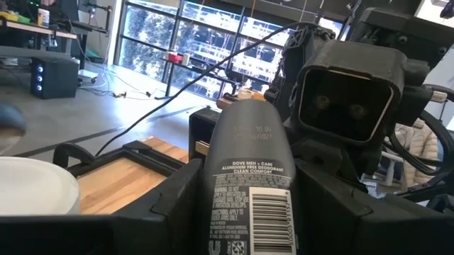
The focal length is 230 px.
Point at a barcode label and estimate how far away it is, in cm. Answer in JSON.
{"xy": [271, 219], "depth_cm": 7.3}
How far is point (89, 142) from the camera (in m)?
2.373
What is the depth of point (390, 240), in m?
0.048
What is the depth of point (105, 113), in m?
3.120
